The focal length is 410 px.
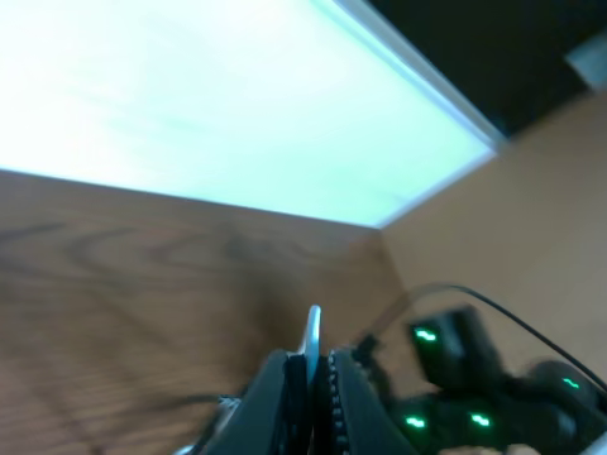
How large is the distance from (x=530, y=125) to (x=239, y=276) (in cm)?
72.7

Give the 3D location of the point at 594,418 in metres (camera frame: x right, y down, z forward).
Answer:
(0.215, 0.142, 0.296)

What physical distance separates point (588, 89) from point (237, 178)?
2.482 ft

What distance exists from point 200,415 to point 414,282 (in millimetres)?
701

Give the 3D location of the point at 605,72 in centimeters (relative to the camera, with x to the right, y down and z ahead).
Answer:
(62.0, -31.9, 82.4)

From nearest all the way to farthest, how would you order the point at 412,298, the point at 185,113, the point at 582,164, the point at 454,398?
the point at 454,398, the point at 185,113, the point at 582,164, the point at 412,298

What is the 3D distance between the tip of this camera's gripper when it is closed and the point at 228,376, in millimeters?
488

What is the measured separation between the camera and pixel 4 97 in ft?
1.288

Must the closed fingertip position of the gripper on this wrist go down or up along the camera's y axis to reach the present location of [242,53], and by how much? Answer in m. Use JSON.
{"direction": "up", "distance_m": 0.223}

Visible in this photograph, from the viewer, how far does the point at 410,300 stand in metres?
1.056

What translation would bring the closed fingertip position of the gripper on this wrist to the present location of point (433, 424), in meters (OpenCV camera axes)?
(0.118, 0.146, 0.276)

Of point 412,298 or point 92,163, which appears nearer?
point 92,163

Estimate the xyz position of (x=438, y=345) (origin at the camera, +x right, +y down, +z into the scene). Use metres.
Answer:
(0.124, 0.109, 0.374)

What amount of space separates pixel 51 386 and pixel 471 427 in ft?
1.285

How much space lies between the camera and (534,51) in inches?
29.24

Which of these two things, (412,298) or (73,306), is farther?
(412,298)

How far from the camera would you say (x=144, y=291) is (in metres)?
0.520

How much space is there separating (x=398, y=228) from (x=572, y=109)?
469 millimetres

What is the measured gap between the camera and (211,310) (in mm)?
581

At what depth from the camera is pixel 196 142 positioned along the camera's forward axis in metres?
0.550

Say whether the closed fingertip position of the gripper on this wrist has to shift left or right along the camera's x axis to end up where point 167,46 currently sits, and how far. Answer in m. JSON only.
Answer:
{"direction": "left", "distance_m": 0.135}

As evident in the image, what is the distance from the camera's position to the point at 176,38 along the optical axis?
0.401 m

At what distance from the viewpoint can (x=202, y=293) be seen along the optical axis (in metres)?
0.586

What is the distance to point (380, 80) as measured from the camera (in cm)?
57.5

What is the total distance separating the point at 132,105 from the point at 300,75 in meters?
0.200

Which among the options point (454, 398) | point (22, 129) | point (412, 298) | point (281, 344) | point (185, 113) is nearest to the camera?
point (454, 398)
